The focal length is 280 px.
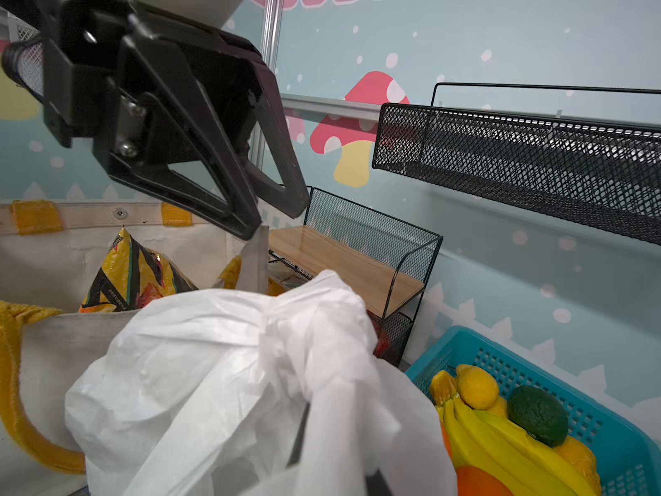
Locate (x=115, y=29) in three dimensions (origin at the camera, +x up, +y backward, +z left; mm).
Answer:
(79, -104, 83)

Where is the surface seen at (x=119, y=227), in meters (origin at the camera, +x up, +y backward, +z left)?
(0.028, -0.386, 0.291)

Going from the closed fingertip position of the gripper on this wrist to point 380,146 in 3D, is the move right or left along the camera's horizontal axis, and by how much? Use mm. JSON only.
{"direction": "right", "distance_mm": 72}

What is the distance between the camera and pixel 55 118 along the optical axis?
118 millimetres

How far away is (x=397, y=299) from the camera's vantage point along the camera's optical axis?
0.403 m

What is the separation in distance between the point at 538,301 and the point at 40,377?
580 millimetres

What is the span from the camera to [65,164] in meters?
0.571

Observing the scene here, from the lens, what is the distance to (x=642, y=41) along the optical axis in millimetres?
333

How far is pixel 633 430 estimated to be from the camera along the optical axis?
36.3 centimetres

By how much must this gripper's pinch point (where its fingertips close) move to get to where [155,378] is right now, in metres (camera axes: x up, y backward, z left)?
(-0.002, -0.018, 0.070)

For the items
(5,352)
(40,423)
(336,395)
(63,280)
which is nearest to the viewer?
(336,395)

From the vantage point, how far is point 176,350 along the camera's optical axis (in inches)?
4.44

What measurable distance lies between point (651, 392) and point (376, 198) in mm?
490

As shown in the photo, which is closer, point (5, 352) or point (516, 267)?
point (5, 352)

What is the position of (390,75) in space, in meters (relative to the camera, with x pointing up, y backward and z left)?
(0.335, -0.562, -0.124)

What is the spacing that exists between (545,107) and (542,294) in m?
0.264

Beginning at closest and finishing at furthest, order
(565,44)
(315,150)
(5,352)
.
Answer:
(5,352) < (565,44) < (315,150)

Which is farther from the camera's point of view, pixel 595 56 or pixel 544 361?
pixel 544 361

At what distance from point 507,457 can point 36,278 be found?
0.585m

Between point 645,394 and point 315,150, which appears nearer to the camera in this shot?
point 645,394

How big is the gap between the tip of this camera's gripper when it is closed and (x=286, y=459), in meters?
0.026

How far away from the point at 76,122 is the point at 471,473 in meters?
0.395

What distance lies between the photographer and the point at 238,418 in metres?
0.092

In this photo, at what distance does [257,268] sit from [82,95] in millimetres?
254

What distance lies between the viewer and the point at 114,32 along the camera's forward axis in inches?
4.12

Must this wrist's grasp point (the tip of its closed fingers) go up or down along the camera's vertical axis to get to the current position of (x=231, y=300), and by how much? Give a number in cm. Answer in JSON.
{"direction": "up", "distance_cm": 2.7}

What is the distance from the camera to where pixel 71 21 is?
0.319 ft
